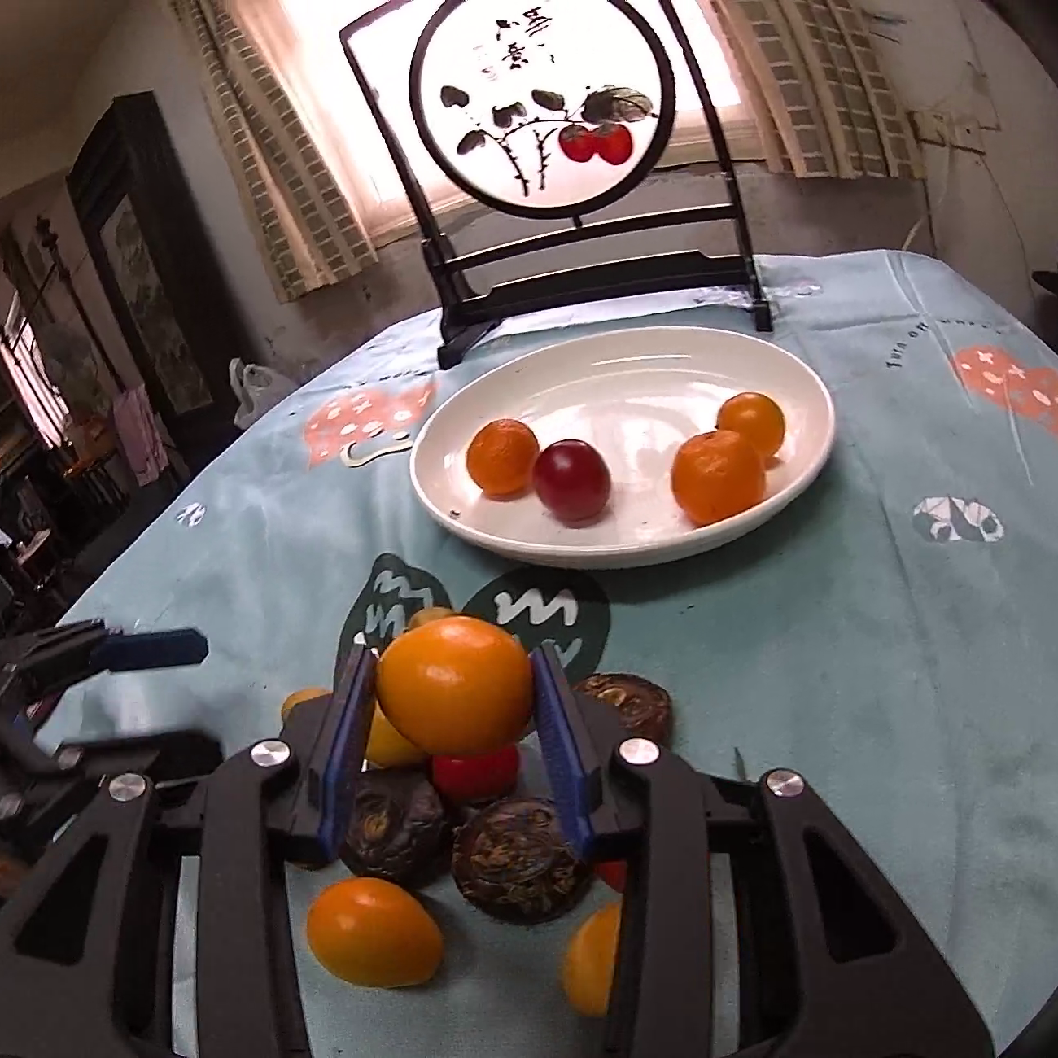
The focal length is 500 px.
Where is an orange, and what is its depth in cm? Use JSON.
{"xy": [456, 682], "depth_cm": 10.4}
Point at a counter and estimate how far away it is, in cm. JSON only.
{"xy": [871, 666], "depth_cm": 13.0}
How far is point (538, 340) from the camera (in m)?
0.499
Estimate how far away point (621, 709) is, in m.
0.150
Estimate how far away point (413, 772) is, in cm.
16.0
